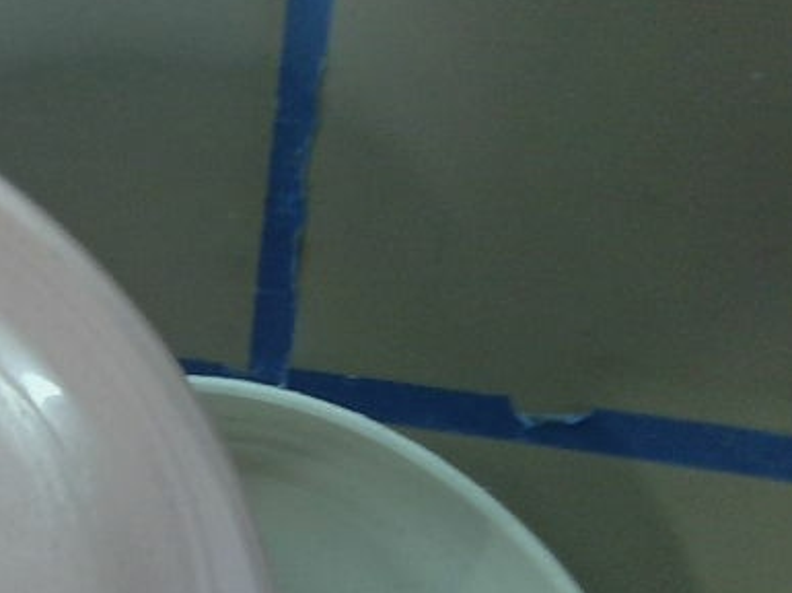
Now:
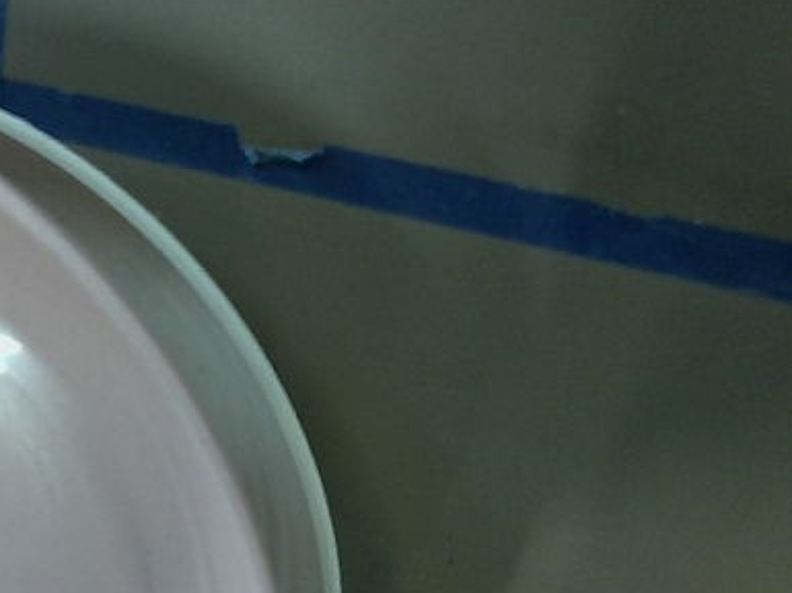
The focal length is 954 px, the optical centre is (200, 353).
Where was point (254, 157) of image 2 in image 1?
[528, 422]
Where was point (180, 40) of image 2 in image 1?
[457, 330]
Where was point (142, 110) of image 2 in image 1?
[423, 387]
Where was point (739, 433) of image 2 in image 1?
out of view
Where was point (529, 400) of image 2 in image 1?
out of view
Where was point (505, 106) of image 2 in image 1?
[755, 369]
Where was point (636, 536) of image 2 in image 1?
out of view
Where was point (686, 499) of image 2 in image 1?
out of view
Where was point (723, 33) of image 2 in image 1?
out of view
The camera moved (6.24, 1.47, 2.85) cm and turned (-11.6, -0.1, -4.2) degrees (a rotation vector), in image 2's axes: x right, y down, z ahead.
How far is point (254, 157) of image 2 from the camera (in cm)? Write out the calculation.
In image 1: (528, 422)
Lens distortion: small
Corrected for the turn = (528, 422) rotated by (11.6, 0.1, 4.2) degrees = (532, 252)
Parallax in x = 532 − 254 = 278 px
Pixels from centre = 532 − 200 = 332 px
Depth = (focal length × move right − pixels from centre × move ahead) ÷ parallax = (954 × 6.24 − 332 × 2.85) ÷ 278 = (5952.96 − 946.2) ÷ 278 = 5006.76 ÷ 278 = 18.0 cm
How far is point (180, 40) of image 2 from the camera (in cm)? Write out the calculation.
In image 1: (457, 330)
Lens distortion: small
Corrected for the turn = (457, 330) rotated by (11.6, 0.1, 4.2) degrees = (473, 153)
Parallax in x = 473 − 180 = 293 px
Pixels from centre = 473 − 200 = 273 px
Depth = (focal length × move right − pixels from centre × move ahead) ÷ parallax = (954 × 6.24 − 273 × 2.85) ÷ 293 = (5952.96 − 778.05) ÷ 293 = 5174.91 ÷ 293 = 17.7 cm
